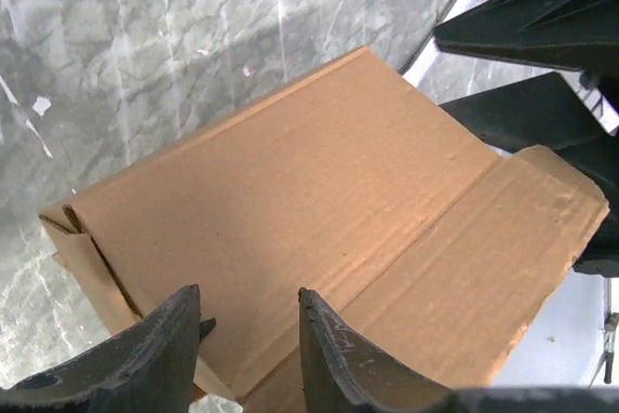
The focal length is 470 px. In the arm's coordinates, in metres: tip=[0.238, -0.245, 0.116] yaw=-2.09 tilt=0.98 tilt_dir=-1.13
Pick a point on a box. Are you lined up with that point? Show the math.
Box: pixel (337, 195)
Going straight down, the gripper lands at: (211, 284)
Offset right in the picture ≈ 0.060 m
Offset up in the picture ≈ 0.031 m
Picture right, in the arm's axes = (cos(yaw), sin(yaw)) = (cos(-2.09), sin(-2.09)) = (-0.496, -0.868)
Picture up, in the arm's axes = (-sin(yaw), cos(yaw)) = (0.868, -0.496)
Move = offset right * picture right + offset up * picture up = 0.060 * (-0.496, -0.868) + 0.031 * (0.868, -0.496) = (-0.003, -0.067) m
Target = tip + move = (0.238, -0.245) + (-0.003, -0.067) = (0.235, -0.312) m
Length of the move = sqrt((-0.003)^2 + (-0.067)^2) = 0.067 m
Lined up (within 0.02 m)? 0.067 >= 0.02, so no
